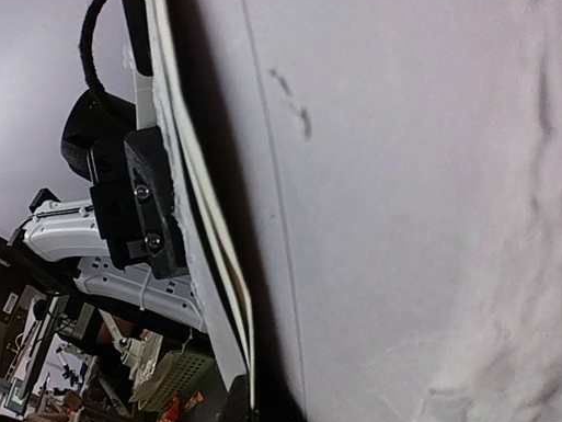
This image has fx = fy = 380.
farther from viewpoint pixel 142,115 vs pixel 80,289: pixel 80,289
pixel 49,408 camera depth (cm): 242
camera range to pixel 141,166 (cm): 15
measured depth of pixel 196,415 (cm): 71
pixel 3,134 distance from lens (cm): 53
pixel 0,155 camera range (cm): 54
range pixel 0,155 to pixel 80,289 (cm): 33
